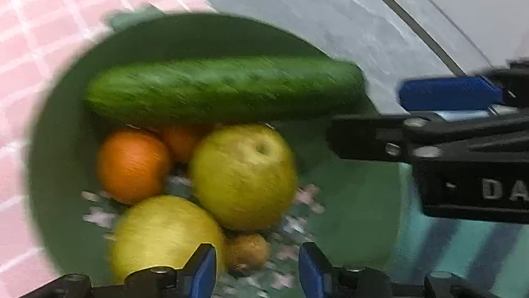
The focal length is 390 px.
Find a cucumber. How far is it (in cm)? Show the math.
Position in the image: (223, 88)
Edge pixels: (224, 57), (227, 125)
Apparent span = sqrt((227 - 224)^2 + (125 - 57)^2) = 68 px
Real span: about 3.6 cm
Depth = focal length * real span / apparent span = 390 * 3.6 / 68 = 20.6 cm
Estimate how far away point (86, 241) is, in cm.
19.3
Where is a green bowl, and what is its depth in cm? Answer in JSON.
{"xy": [54, 144], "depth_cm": 18.5}
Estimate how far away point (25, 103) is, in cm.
25.5
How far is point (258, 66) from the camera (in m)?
0.203
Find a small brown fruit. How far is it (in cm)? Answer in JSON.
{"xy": [249, 250], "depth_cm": 22.4}
